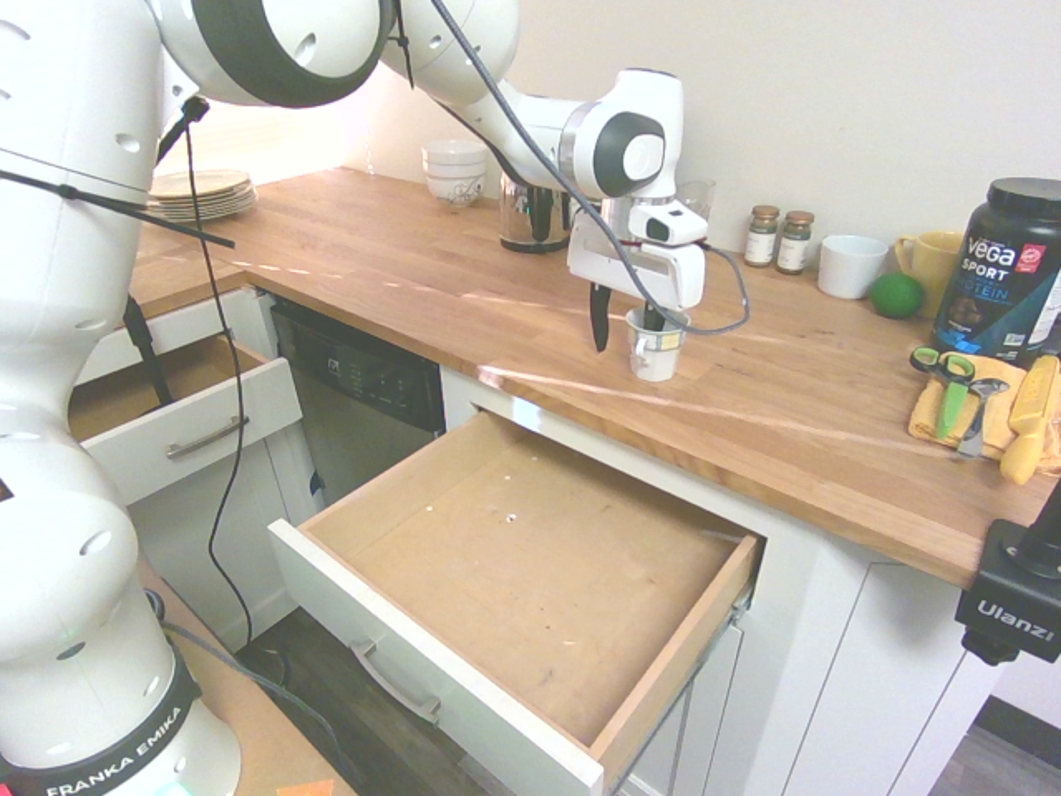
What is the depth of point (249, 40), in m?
0.323
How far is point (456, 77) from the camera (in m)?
0.493
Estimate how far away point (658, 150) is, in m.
0.683
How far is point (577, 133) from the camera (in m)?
0.652
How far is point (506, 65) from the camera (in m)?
0.510
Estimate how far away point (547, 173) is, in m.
0.698
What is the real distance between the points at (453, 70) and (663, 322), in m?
0.426
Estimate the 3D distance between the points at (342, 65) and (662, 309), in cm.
51.6
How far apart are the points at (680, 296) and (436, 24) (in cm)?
41.0
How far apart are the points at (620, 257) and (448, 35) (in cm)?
39.7
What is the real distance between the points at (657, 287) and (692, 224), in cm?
8.3
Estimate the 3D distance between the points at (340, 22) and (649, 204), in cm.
46.9
